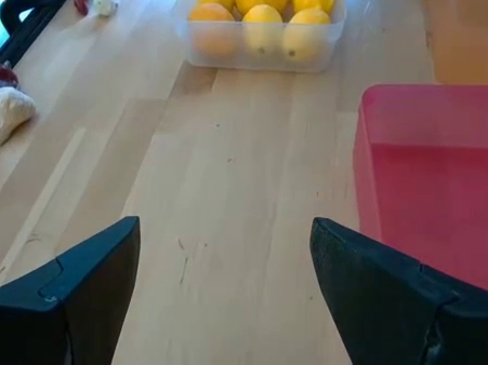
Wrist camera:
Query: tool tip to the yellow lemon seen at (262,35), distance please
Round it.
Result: 32cm
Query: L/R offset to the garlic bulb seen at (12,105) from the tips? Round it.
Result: 21cm to the left
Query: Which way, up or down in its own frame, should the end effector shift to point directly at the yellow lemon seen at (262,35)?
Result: up
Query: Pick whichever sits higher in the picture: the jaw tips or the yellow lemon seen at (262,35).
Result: the yellow lemon seen at (262,35)
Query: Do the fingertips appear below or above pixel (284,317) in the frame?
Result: above
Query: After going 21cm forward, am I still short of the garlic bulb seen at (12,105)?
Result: yep
